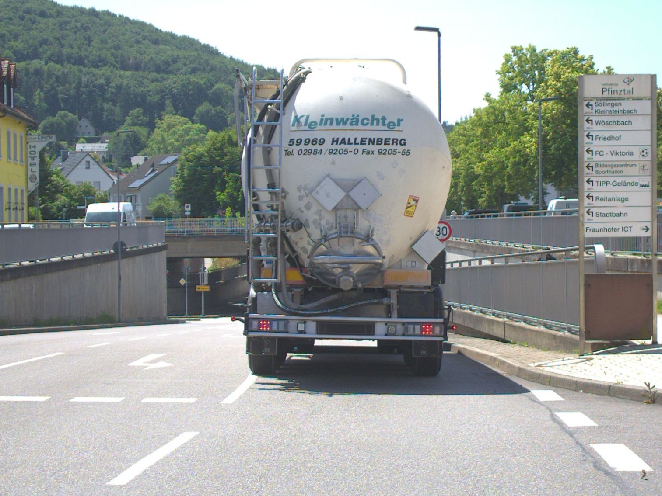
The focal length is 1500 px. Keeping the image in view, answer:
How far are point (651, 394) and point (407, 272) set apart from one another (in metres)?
3.59

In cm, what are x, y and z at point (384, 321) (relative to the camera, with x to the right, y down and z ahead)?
(60, 82, 1690)

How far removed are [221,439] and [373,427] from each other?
5.29 feet

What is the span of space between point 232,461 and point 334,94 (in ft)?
24.7

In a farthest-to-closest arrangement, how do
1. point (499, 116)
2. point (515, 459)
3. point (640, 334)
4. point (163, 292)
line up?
1. point (163, 292)
2. point (499, 116)
3. point (640, 334)
4. point (515, 459)

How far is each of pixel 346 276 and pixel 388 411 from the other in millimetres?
2768

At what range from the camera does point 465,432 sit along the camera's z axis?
12.4 m

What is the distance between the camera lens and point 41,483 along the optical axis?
30.9 feet

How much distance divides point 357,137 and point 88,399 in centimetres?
421

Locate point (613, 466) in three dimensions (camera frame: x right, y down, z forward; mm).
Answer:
(1878, 1450, 9970)

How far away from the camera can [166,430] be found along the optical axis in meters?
12.7

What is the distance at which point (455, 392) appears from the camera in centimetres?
1728

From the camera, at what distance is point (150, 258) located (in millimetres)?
74375

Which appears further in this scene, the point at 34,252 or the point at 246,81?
the point at 34,252

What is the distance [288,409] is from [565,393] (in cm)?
370

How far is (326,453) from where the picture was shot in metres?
10.8

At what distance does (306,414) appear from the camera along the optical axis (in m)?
14.0

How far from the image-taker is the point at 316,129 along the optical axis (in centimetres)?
1711

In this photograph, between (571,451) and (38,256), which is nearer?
(571,451)

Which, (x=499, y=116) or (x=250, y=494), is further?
(x=499, y=116)

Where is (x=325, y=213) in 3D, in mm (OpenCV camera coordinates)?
(-67, -389, 17033)

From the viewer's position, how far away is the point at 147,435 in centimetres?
1225

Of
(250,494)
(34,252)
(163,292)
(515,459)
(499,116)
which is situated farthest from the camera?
(163,292)
